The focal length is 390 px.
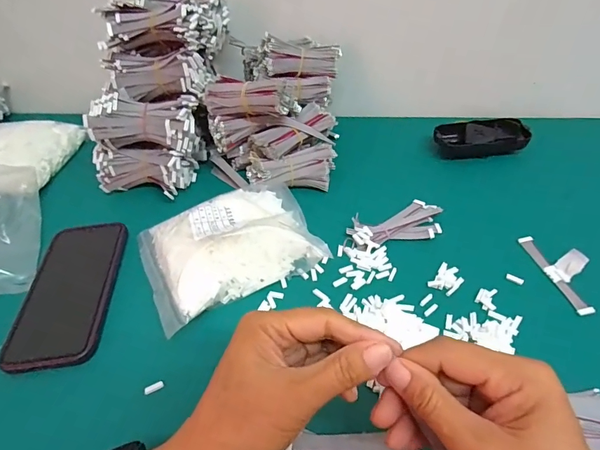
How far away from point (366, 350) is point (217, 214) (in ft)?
0.765

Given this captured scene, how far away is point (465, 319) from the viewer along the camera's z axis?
0.328 metres

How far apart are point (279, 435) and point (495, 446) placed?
98 millimetres

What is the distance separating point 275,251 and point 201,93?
20.7 centimetres

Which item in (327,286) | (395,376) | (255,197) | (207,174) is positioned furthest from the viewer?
(207,174)

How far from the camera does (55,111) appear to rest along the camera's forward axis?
698 mm

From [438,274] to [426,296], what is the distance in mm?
29

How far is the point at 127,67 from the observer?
436 mm

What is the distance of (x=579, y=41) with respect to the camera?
49.2 centimetres

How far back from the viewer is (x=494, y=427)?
0.177 meters

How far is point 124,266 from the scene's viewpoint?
398 millimetres

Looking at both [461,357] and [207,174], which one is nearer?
[461,357]

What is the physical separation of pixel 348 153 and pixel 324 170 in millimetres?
104

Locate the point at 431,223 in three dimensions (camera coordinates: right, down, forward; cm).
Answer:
(13.9, -0.2, 41.3)

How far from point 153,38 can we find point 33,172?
0.723 ft

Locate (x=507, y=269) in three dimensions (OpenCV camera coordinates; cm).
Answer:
(19.4, 4.2, 36.5)

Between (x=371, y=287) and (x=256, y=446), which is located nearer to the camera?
(x=256, y=446)

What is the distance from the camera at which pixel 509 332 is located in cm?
31.8

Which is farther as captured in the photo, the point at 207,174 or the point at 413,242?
the point at 207,174

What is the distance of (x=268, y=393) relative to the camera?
0.632 ft

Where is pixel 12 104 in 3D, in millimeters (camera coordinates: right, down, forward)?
(-478, -201, 650)

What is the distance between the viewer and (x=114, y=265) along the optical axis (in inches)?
15.39

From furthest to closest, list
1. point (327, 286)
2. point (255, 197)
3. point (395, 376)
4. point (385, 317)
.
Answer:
point (255, 197)
point (327, 286)
point (385, 317)
point (395, 376)
